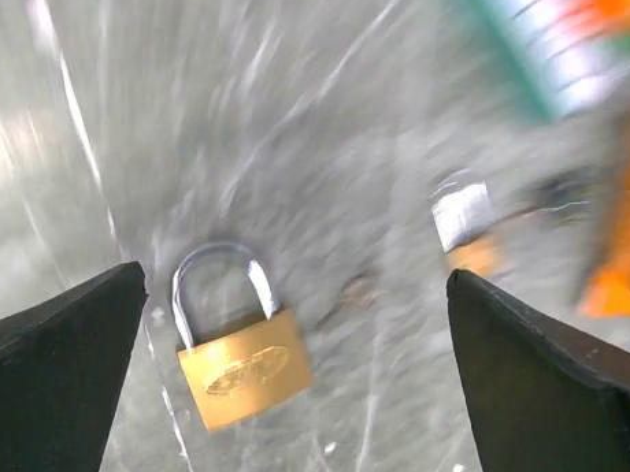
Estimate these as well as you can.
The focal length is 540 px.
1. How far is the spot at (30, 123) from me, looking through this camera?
About 10.4 inches.
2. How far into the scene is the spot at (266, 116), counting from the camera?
12.1 inches or so.
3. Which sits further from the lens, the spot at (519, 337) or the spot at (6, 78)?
The spot at (6, 78) lies farther out.
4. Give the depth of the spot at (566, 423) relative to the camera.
Close to 3.2 inches.
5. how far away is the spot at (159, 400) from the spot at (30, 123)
Looks like 6.5 inches.
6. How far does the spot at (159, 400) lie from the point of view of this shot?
Roughly 12.1 inches.
